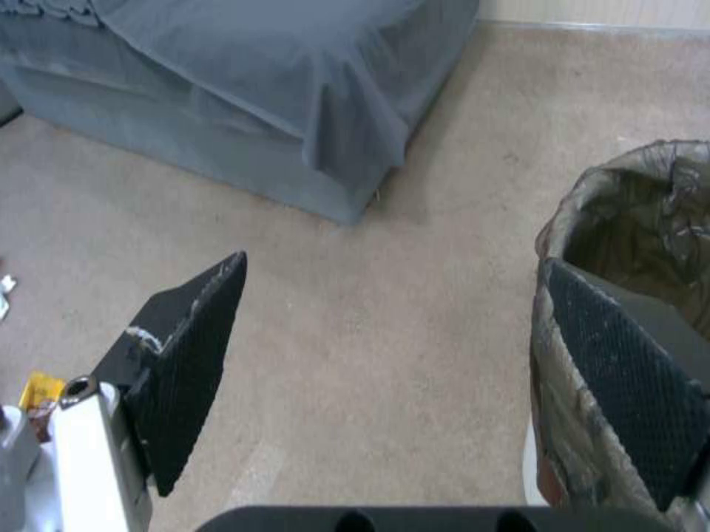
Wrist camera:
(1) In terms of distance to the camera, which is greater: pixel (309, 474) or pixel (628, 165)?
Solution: pixel (309, 474)
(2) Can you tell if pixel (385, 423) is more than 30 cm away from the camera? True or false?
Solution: True.
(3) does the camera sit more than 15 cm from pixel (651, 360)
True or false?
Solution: False.
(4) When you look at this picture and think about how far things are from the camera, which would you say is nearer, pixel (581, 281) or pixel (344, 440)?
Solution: pixel (581, 281)
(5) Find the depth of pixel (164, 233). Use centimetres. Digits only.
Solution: 79.7
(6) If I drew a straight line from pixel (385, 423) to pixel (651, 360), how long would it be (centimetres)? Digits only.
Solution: 43.3
